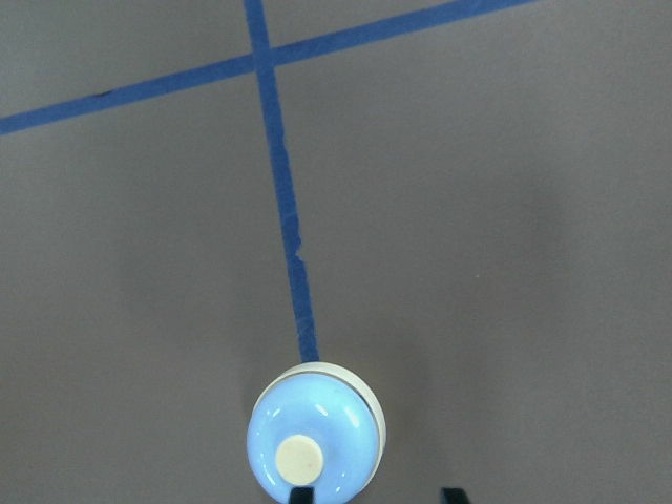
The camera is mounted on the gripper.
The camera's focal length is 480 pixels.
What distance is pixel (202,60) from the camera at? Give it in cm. 24.3 centimetres
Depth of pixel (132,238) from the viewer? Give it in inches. 9.8 inches
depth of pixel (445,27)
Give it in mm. 224 millimetres
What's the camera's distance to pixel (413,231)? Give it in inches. 8.9 inches
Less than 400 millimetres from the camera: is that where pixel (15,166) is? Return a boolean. true
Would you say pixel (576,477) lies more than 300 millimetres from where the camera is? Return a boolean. false
